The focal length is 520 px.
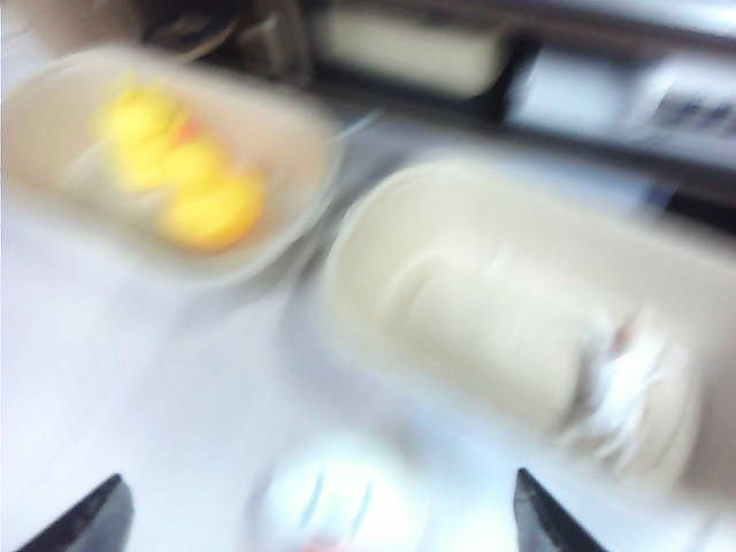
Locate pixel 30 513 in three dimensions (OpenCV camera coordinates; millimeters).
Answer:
(-140, 98, 213)

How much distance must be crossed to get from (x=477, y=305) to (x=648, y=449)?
0.299 ft

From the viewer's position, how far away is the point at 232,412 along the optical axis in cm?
23.1

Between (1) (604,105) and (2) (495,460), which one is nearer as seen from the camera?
(2) (495,460)

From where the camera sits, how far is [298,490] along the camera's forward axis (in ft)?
0.70

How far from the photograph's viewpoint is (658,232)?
0.21 m

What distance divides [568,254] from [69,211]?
0.26m

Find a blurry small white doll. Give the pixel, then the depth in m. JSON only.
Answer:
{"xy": [627, 385], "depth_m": 0.225}

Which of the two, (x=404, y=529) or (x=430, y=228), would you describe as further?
(x=430, y=228)

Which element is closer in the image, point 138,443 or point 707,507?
point 707,507

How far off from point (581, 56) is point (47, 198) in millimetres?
283

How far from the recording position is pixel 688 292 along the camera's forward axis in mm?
225

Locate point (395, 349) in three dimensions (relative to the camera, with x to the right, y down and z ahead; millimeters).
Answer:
(9, 34, 241)

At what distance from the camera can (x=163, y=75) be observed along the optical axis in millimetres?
279

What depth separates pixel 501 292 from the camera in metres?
0.25

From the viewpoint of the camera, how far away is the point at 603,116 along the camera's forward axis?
249mm

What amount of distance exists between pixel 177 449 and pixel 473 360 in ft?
0.44

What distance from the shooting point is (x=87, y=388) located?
24.0 cm
